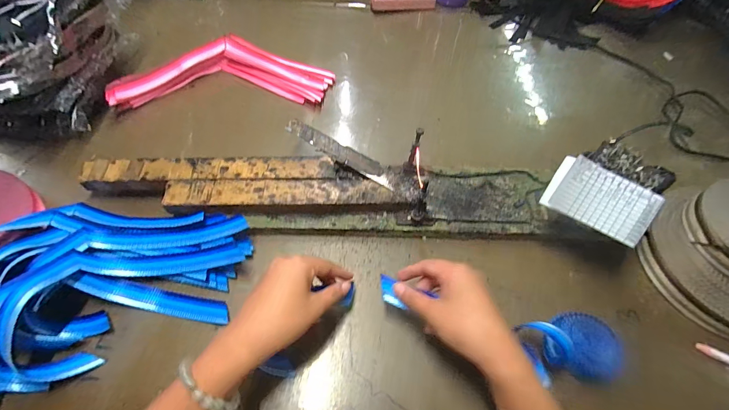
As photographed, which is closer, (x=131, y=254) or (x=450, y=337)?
(x=450, y=337)

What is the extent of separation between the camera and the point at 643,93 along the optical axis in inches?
24.80

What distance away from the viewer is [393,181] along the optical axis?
0.430 metres

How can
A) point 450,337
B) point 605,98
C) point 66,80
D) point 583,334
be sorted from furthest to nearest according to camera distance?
point 605,98, point 66,80, point 583,334, point 450,337

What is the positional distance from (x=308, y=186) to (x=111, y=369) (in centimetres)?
28.5

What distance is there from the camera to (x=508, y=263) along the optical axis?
423mm

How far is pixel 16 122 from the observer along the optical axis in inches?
19.08

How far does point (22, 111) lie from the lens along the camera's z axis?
478mm

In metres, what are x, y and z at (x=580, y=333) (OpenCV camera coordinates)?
(0.230, 0.137, 0.351)

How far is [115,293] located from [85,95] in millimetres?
331

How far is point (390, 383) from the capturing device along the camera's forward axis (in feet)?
1.133

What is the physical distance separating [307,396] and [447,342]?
0.525ft

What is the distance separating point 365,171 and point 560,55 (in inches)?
21.81

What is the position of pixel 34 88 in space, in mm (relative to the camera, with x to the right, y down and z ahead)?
(-417, -148, 416)

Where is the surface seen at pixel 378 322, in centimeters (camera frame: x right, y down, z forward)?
(1.6, 13.5, 37.8)

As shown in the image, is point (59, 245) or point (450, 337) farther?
point (59, 245)

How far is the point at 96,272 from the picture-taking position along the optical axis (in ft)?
1.161

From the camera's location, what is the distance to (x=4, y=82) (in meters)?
0.392

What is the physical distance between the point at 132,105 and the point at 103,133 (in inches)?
2.46

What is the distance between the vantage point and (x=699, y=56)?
77.1 centimetres

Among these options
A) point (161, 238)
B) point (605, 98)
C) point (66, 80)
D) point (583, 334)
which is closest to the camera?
point (583, 334)

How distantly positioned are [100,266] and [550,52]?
0.868m

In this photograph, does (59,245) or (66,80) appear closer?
(59,245)
